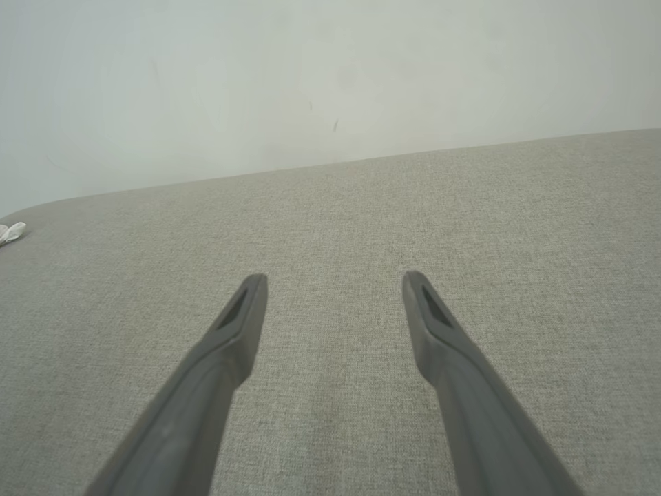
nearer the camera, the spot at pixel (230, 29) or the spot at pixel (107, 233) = The spot at pixel (107, 233)
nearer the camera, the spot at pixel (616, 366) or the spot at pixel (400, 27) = The spot at pixel (616, 366)
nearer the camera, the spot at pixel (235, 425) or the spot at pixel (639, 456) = The spot at pixel (639, 456)
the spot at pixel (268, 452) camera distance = 161 millimeters
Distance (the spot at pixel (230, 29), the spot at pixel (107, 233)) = 342 millimeters
